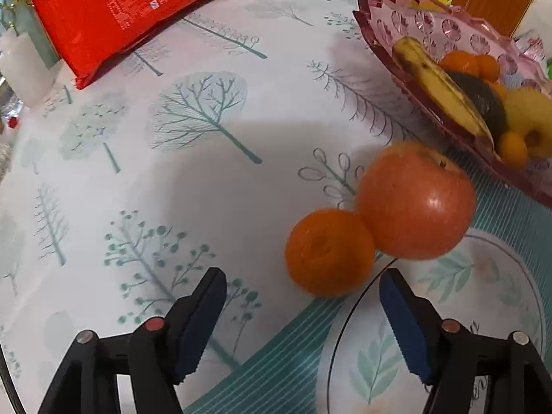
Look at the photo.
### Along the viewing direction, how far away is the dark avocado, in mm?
153 millimetres

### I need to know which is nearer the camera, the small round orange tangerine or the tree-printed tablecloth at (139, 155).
The small round orange tangerine

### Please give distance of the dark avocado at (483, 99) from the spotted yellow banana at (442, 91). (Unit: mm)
59 millimetres

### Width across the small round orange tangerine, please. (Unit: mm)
44 millimetres

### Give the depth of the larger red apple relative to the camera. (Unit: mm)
113 millimetres

